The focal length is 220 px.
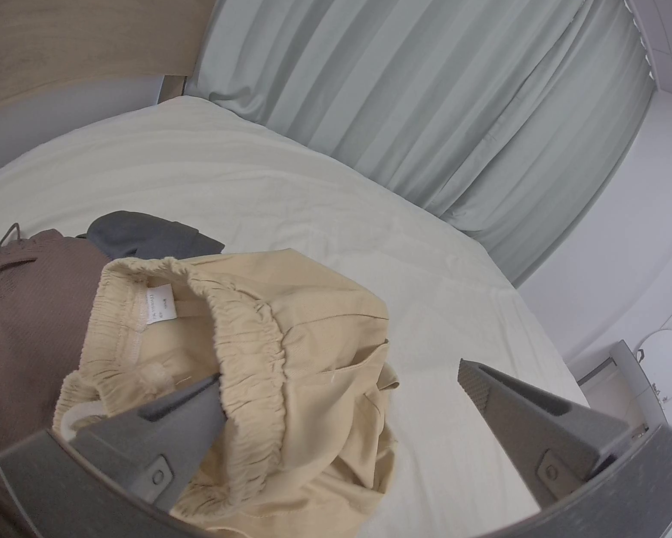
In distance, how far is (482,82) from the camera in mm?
736

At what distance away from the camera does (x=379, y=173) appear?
1083 mm

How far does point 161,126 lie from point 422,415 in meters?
0.81

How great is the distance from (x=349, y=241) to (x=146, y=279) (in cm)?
38.1

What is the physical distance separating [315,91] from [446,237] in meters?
0.90

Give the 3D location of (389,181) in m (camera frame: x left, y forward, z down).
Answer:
(-0.280, 1.104, -0.459)

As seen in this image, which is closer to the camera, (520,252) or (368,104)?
(368,104)

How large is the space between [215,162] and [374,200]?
558mm

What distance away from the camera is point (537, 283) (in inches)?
61.16

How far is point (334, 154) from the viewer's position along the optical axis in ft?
3.33

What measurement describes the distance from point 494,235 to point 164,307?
1814mm

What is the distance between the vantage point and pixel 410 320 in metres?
0.38

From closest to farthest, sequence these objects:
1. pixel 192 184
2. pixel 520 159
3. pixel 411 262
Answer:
pixel 192 184
pixel 411 262
pixel 520 159

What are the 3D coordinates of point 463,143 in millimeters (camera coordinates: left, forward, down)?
(-685, 980, -672)

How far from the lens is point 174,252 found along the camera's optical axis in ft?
0.63

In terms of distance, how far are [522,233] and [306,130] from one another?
1.67m

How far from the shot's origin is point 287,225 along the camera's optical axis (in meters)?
0.40

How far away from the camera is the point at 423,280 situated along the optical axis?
0.52 m

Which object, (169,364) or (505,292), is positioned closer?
(169,364)

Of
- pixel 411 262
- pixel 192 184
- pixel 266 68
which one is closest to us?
pixel 192 184

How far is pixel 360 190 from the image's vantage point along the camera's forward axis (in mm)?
810

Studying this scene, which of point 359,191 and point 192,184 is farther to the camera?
point 359,191

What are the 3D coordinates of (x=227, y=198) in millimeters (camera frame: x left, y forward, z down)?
(197, 369, -125)
